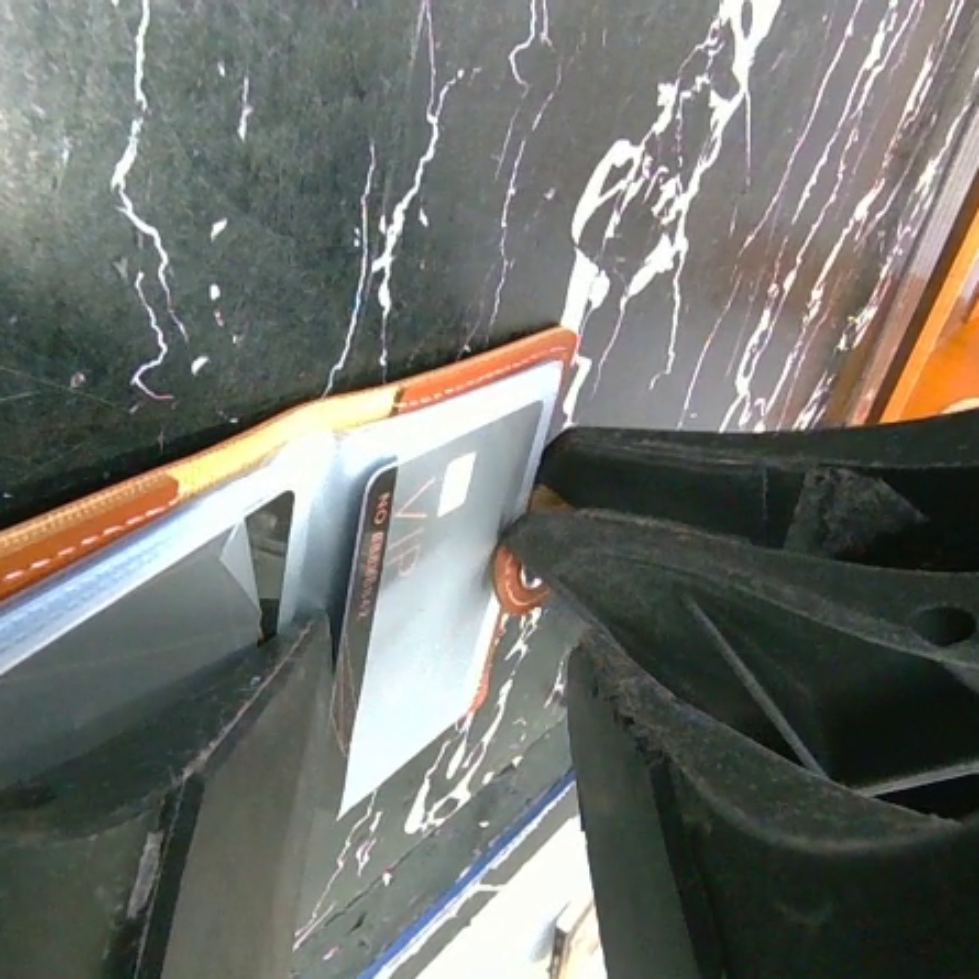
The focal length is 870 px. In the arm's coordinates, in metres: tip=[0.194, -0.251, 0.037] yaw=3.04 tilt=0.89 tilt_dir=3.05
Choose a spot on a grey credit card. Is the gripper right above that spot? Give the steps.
Grey credit card: at (438, 507)
Spot straight below the gripper: (390, 606)
Error right in the image ~ 0.015 m
Error up in the image ~ 0.013 m
Image right, in the arm's axes = (cos(yaw), sin(yaw)) = (cos(3.04), sin(3.04)) = (-0.995, 0.101)
Image up, in the arm's axes = (-sin(yaw), cos(yaw)) = (-0.101, -0.995)
Move = error right * image right + error up * image up = 0.015 * (-0.995, 0.101) + 0.013 * (-0.101, -0.995) = (-0.016, -0.011) m
New position = tip + move = (0.194, -0.251) + (-0.016, -0.011) = (0.178, -0.262) m
Length of the move = sqrt((-0.016)**2 + (-0.011)**2) = 0.019 m
Lined up (within 0.02 m)? 0.019 < 0.02, so yes
